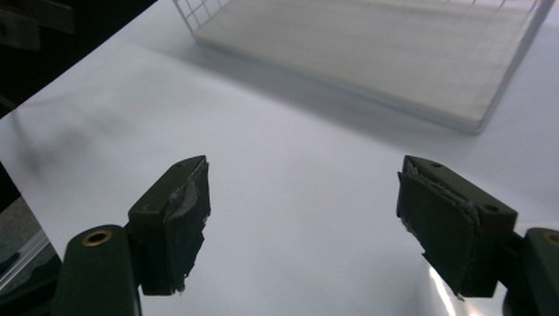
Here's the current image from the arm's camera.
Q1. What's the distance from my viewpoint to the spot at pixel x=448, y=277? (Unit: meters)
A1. 0.074 meters

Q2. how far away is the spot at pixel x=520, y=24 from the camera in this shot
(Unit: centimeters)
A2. 27.5 centimeters

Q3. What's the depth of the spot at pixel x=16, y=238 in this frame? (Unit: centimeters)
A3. 118.6 centimeters

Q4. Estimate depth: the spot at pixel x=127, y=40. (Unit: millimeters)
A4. 493 millimeters

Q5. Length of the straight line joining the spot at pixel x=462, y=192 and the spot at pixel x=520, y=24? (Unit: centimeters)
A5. 30.8 centimeters

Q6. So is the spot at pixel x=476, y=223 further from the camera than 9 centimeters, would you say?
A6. no

